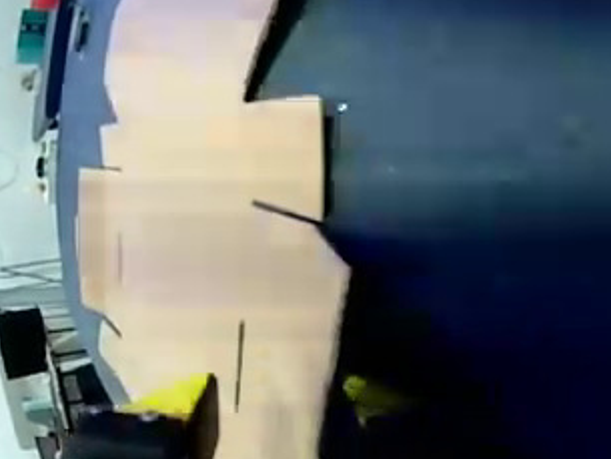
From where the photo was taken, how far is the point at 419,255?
4.02 inches

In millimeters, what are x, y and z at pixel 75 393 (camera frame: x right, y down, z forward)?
(-1511, 1123, 2348)

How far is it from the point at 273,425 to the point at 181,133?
0.149 metres

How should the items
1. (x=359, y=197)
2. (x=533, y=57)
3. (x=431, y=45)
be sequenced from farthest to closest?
(x=359, y=197)
(x=431, y=45)
(x=533, y=57)

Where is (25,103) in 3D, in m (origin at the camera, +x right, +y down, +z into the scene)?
(-1.958, -0.883, 2.374)

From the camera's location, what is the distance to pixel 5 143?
7.632 ft

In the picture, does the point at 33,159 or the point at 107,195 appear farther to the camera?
the point at 33,159

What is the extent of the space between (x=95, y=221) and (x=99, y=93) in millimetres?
151

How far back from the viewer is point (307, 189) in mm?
132

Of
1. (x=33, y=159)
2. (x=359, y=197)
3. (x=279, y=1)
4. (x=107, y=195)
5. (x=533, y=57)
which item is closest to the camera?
(x=533, y=57)

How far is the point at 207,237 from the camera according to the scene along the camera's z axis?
0.619 ft

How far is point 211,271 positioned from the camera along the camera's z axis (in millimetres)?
186

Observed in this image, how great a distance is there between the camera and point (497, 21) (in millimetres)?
80

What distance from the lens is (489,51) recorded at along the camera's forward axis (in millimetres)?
83

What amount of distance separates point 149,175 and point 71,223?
0.399m

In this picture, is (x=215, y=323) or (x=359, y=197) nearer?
(x=359, y=197)

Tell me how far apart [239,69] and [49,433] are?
3.713 metres

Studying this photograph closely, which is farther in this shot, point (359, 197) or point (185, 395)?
point (359, 197)

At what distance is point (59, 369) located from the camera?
145.7 cm

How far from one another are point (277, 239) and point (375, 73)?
0.066m

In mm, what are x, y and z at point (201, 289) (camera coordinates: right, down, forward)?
(-49, 29, 195)

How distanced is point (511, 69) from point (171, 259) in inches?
7.72

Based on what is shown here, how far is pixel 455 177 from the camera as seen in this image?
0.306ft
